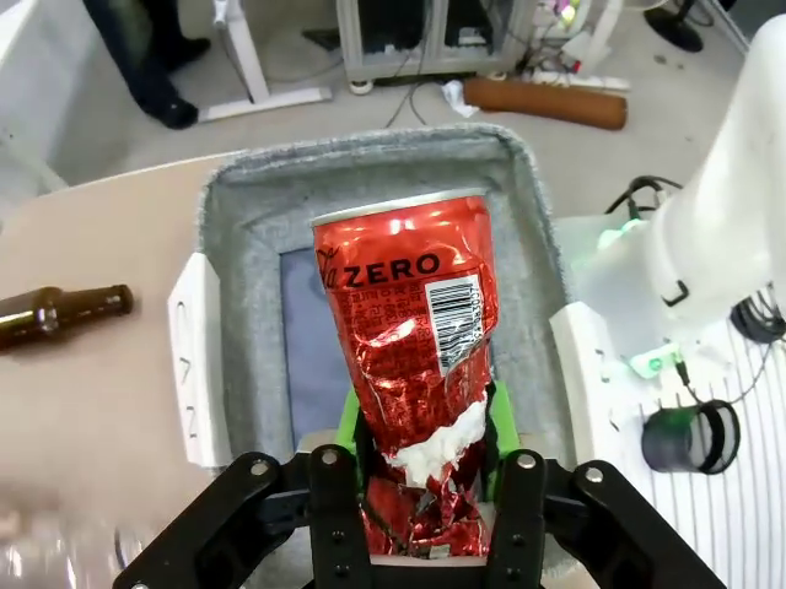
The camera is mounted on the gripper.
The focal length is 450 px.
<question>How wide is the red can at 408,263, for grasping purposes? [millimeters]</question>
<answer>41</answer>
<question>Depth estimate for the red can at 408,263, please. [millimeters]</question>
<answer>104</answer>
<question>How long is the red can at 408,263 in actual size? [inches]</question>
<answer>2.4</answer>
